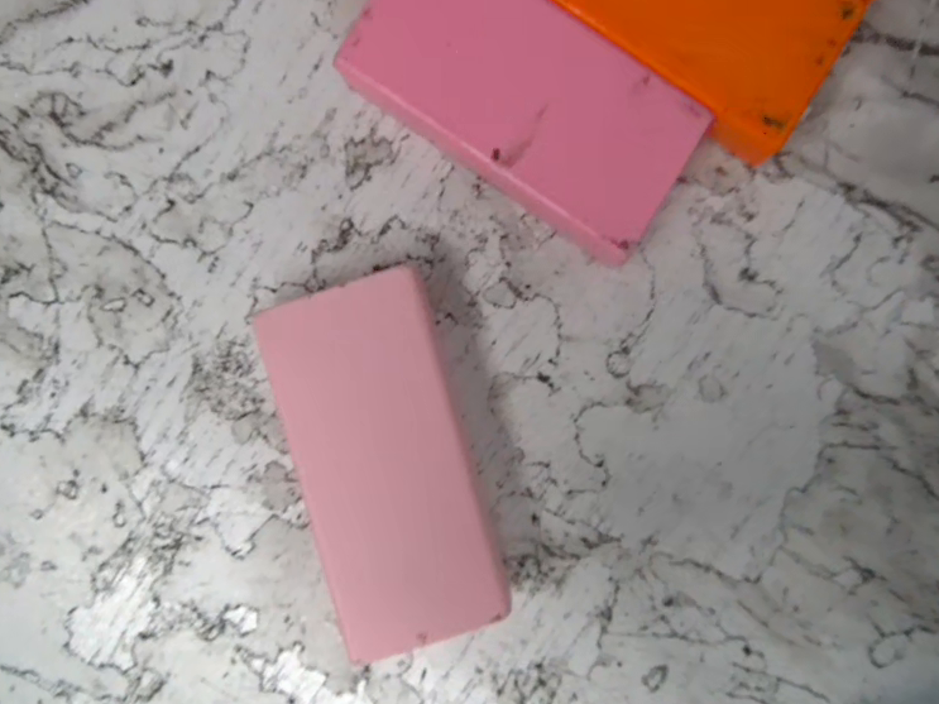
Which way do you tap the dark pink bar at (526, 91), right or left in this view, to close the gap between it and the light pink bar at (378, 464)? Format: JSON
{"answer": "left"}
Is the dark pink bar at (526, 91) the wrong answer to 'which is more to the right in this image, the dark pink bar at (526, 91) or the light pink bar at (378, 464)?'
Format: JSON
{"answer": "no"}
